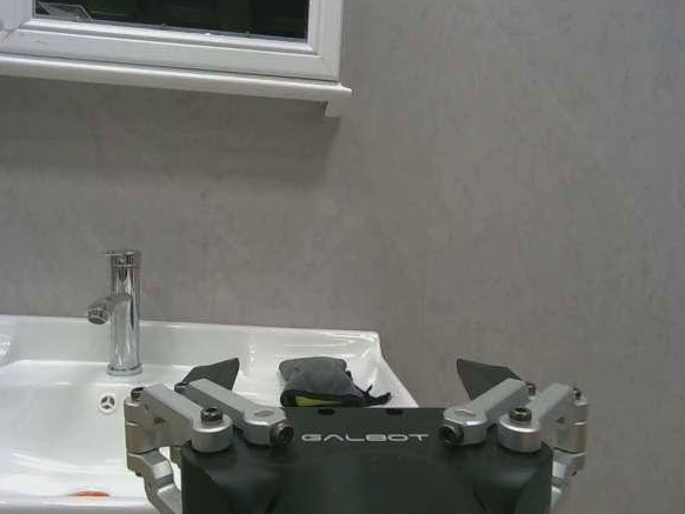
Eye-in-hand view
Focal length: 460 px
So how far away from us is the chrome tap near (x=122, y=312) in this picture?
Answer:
I'd say 0.657 m.
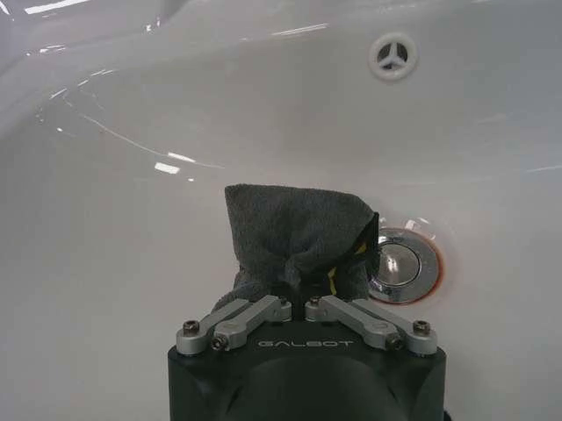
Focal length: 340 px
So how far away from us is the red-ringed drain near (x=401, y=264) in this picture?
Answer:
I'd say 0.233 m.
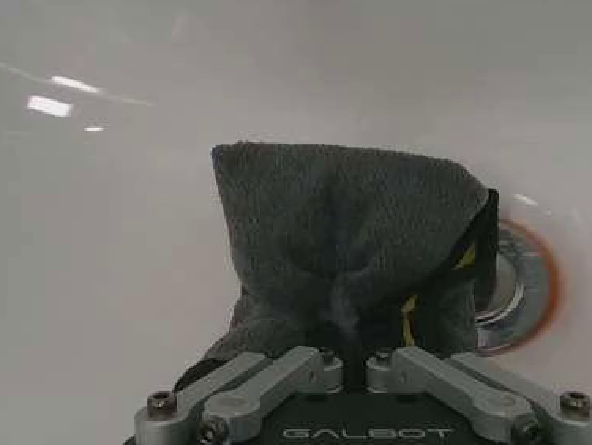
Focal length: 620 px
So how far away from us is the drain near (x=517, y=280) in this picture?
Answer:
I'd say 0.229 m.
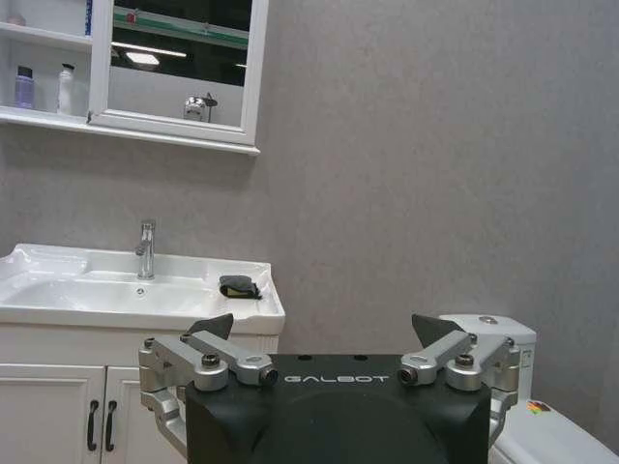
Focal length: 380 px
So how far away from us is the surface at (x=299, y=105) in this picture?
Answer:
I'd say 1.247 m.
